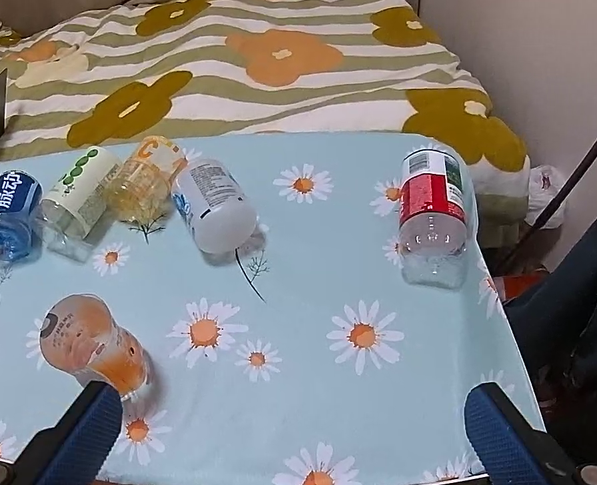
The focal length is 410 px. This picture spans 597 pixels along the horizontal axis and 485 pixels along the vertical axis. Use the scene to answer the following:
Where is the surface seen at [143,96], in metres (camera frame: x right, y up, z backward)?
(-0.358, 0.347, -0.866)

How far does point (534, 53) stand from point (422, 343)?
89.2 cm

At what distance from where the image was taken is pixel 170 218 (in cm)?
41.7

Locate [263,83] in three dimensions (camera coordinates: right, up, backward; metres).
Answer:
(-0.079, 0.368, -0.894)

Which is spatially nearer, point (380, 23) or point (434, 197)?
point (434, 197)

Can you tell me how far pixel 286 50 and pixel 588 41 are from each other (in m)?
0.739

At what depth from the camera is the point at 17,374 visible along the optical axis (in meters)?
0.306

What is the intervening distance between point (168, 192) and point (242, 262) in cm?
11.1

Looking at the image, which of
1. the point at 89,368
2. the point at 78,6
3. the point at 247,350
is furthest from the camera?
the point at 78,6

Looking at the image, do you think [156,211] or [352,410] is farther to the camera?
[156,211]

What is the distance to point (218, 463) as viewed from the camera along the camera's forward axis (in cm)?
27.2

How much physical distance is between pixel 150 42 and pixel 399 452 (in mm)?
1210

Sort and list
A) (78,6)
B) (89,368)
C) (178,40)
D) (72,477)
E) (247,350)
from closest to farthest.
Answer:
(72,477)
(89,368)
(247,350)
(178,40)
(78,6)

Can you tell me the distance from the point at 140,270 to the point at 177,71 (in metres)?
0.686

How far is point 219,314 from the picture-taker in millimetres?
352

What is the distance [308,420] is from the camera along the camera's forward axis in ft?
0.970

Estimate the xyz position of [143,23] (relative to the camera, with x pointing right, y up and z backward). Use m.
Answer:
(-0.510, 0.742, -1.160)

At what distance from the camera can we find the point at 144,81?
0.916 m

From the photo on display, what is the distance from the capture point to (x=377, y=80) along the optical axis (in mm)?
880

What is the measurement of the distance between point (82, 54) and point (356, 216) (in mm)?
1094

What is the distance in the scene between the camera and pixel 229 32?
3.245 ft

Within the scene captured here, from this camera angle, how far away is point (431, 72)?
843 millimetres
